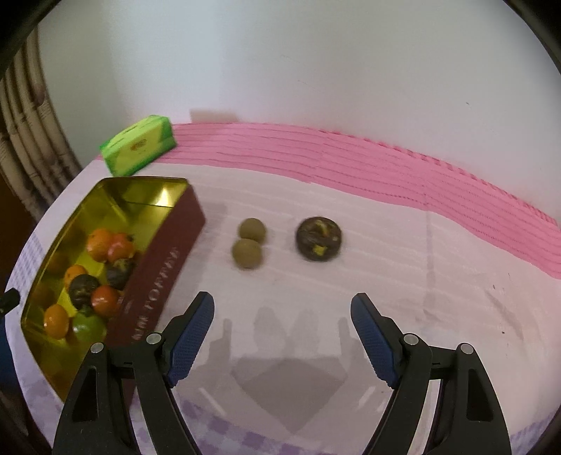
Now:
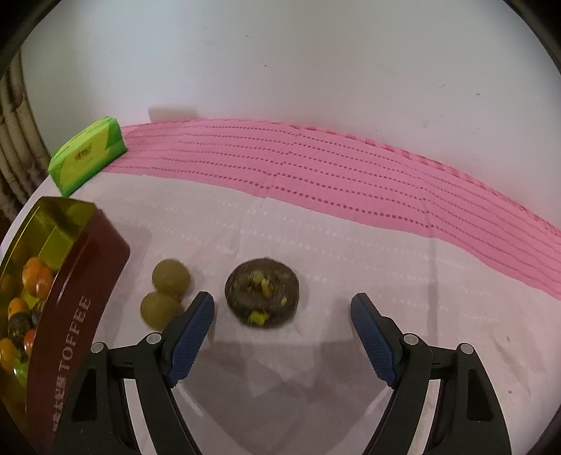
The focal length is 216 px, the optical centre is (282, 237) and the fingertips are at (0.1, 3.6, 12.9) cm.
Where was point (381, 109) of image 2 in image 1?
[390, 117]
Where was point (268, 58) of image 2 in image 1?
[300, 75]
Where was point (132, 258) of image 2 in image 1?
[209, 225]
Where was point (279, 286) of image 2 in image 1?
[332, 230]
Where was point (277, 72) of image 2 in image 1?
[308, 87]
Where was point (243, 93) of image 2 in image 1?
[280, 102]
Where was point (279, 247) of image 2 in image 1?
[325, 214]
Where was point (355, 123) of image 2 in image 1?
[370, 129]
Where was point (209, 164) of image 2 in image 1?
[261, 158]
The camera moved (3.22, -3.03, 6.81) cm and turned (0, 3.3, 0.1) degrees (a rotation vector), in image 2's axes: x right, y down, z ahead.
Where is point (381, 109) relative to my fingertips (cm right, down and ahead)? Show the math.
Match in image 1: (390, 117)
Lens distortion: too large to triangulate
Estimated depth ~ 20.8 cm
Right of the camera ~ 12.0 cm
Down from the camera ~ -15.6 cm
Offset = (right, down, depth) - fingertips = (12.0, -15.6, 20.8) - (0.1, 3.6, 12.9) = (11.9, -19.2, 7.9) cm
Between the fingers? no
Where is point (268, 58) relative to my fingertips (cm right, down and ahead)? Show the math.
Match in image 1: (300, 75)
Lens distortion: too large to triangulate
Estimated depth ~ 19.9 cm
Right of the camera ~ -1.7 cm
Down from the camera ~ -22.2 cm
Offset = (right, down, depth) - fingertips = (-1.7, -22.2, 19.9) - (0.1, 3.6, 12.9) = (-1.8, -25.8, 7.0) cm
Between the fingers? no
